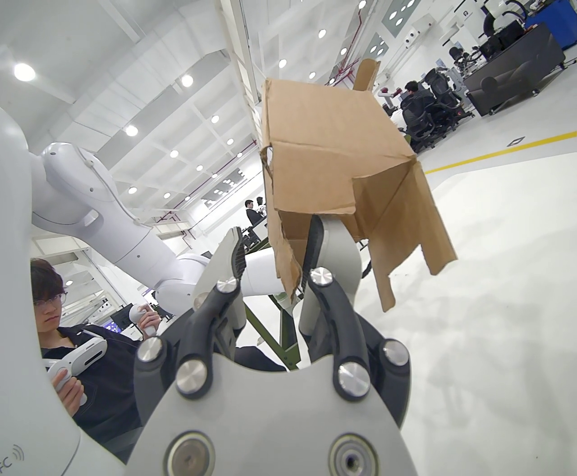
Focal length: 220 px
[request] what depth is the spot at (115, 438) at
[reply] ~54.3 cm.
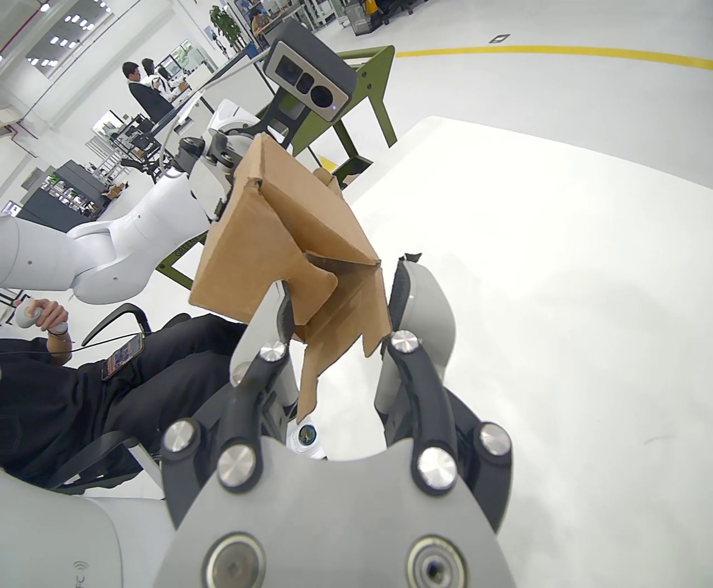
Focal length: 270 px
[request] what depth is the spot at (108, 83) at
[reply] ~451.4 cm.
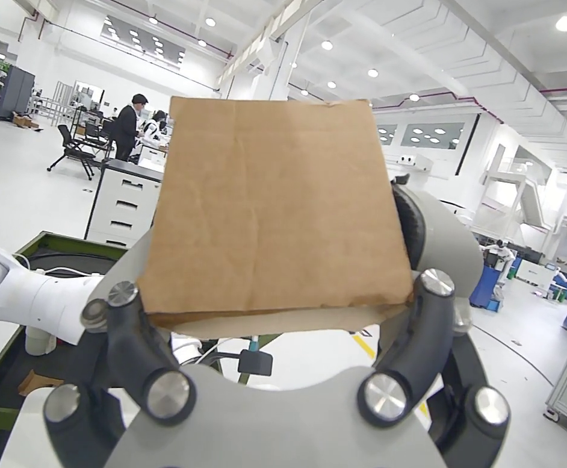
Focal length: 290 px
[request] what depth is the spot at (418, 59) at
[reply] ~462.2 cm.
